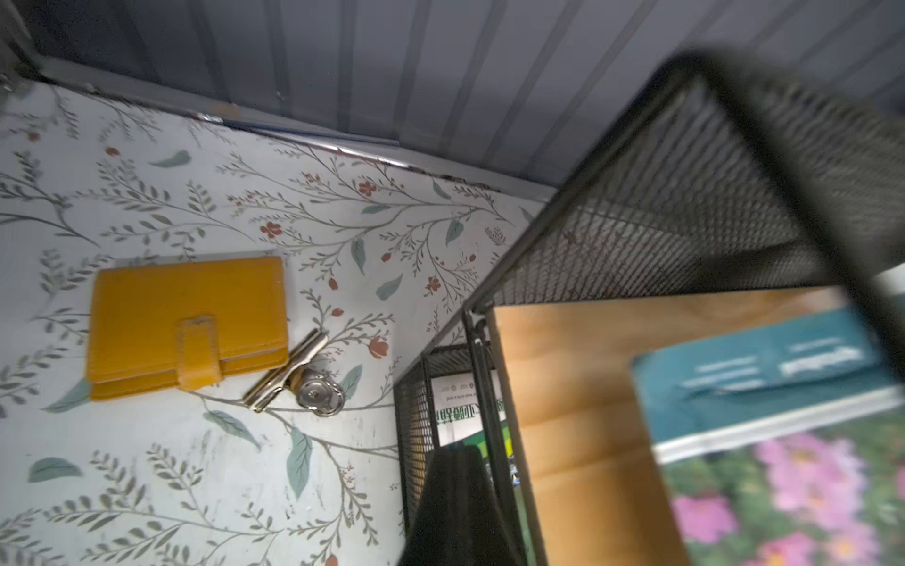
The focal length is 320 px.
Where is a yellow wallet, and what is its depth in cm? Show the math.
Position in the image: (186, 323)
Edge pixels: (179, 264), (189, 390)
Apparent size = √((189 - 179)² + (390 - 264)²) = 126 px
True size ≈ 8.1 cm
Distance = focal length · true size / apparent size = 320 · 8.1 / 126 = 20.6 cm
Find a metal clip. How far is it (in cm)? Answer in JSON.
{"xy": [271, 384], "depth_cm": 22.0}
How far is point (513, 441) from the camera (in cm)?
10.2
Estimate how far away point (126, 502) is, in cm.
18.1
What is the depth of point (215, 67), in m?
0.290
